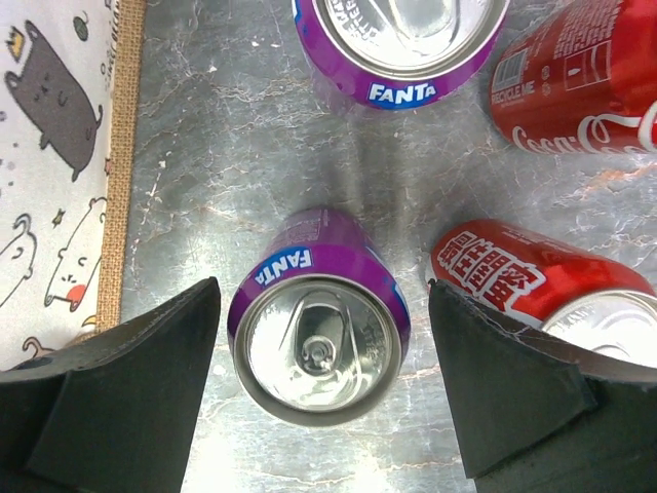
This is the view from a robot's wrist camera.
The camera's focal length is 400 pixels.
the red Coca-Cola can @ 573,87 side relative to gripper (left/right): right
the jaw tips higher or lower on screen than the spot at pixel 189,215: lower
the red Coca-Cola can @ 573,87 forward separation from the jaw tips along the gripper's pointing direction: 2.0 in
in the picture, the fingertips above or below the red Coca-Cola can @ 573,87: below
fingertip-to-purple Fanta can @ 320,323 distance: 1.1 in
